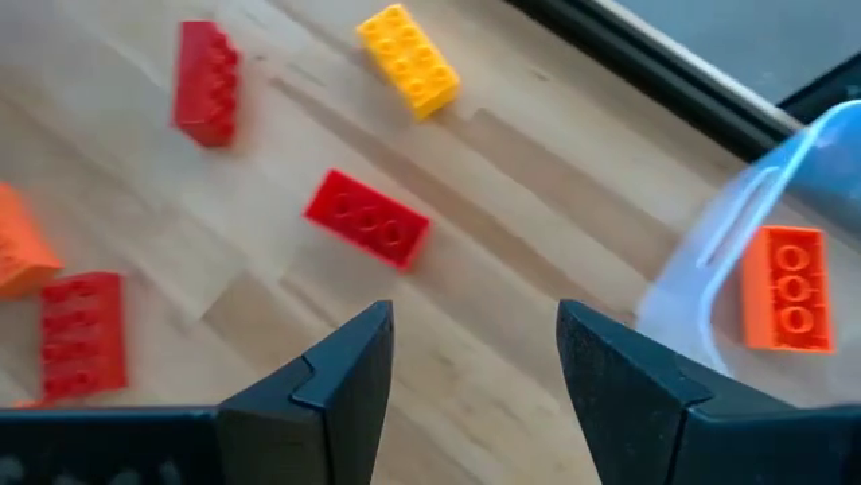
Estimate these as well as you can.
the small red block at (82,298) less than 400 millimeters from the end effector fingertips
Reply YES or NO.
YES
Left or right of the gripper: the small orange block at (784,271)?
Right
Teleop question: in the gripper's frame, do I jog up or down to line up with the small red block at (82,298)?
Down
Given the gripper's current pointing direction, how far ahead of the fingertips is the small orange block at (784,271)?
0.114 meters
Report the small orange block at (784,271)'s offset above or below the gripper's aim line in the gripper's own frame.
0.038 meters down
